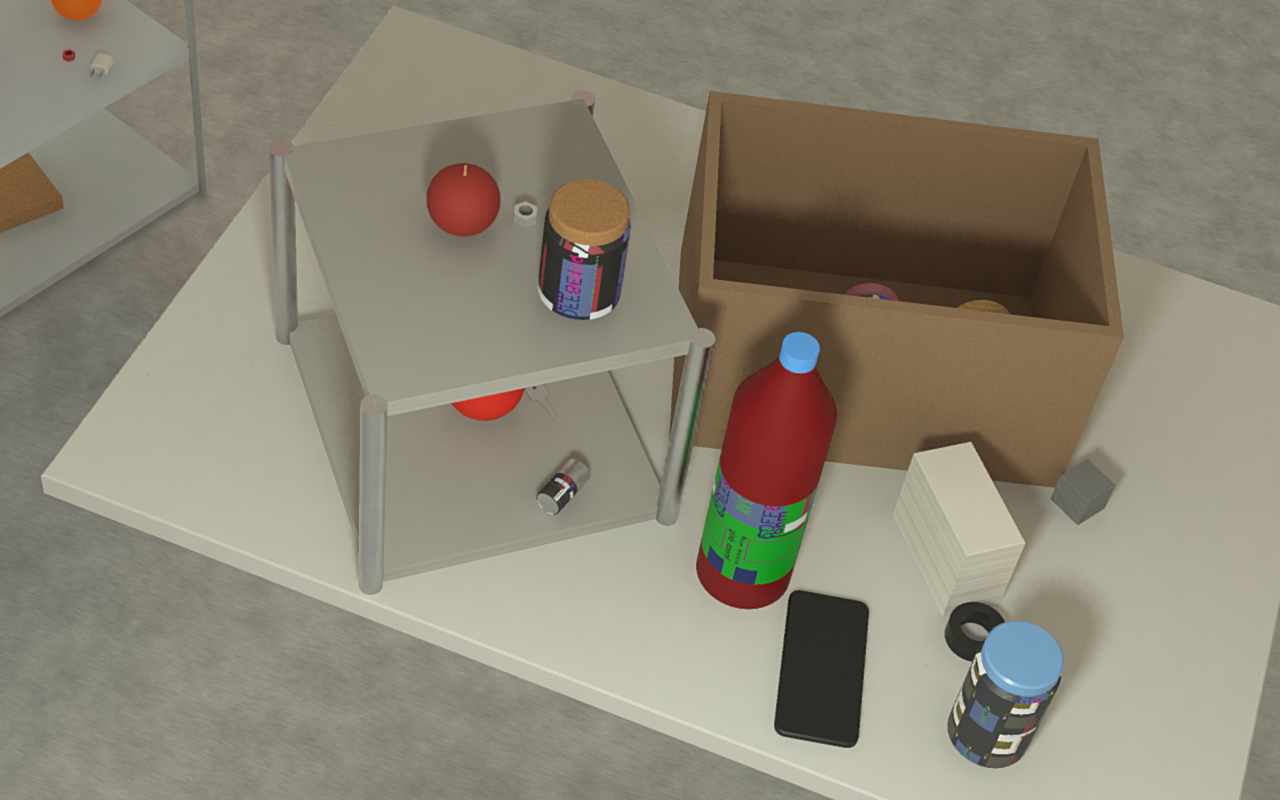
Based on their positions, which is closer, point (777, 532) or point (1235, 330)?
point (777, 532)

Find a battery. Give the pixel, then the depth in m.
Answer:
(563, 486), 1.864 m

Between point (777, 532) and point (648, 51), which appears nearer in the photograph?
point (777, 532)

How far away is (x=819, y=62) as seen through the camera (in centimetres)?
353.5

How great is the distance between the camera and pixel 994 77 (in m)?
3.561

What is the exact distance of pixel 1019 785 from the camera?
1765 millimetres

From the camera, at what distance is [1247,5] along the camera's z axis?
3.773m

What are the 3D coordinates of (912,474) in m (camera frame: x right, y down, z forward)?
(0.250, 0.068, 1.876)

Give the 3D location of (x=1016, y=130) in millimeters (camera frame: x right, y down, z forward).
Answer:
(364, -260, 1979)

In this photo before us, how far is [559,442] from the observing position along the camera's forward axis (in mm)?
1929

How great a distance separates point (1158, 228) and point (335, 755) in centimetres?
163.4

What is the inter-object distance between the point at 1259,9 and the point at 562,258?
250.3cm

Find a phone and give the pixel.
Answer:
(822,669)

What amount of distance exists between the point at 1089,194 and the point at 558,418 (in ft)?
1.797

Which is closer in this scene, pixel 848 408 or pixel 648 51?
pixel 848 408

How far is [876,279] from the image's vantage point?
84.00 inches

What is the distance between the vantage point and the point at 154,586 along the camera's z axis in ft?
8.865

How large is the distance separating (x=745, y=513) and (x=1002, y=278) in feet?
1.704

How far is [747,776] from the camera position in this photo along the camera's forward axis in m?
2.618
